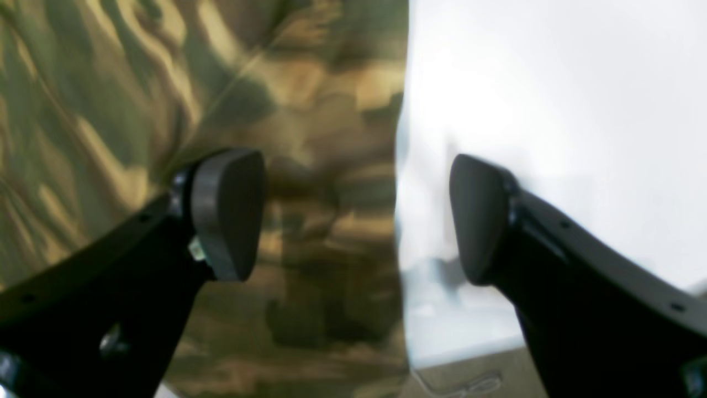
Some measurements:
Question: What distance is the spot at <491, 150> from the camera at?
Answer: 11.4 cm.

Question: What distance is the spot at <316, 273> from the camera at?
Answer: 12.2 cm.

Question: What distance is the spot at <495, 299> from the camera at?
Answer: 12.7 cm.

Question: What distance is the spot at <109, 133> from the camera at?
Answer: 12.2 cm.

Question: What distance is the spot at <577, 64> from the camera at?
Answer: 10.2 cm.

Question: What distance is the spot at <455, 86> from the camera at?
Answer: 11.3 cm.

